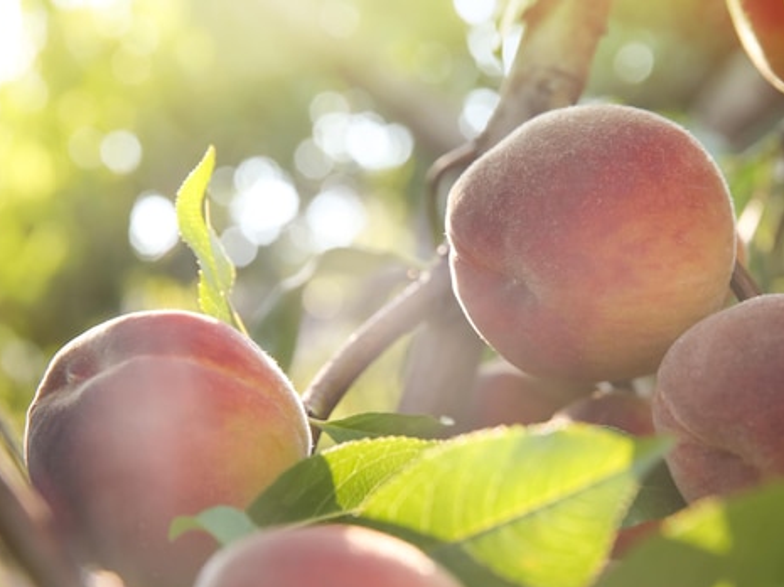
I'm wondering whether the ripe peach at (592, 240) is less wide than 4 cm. nope
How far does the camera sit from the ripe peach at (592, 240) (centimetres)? about 46.1 cm
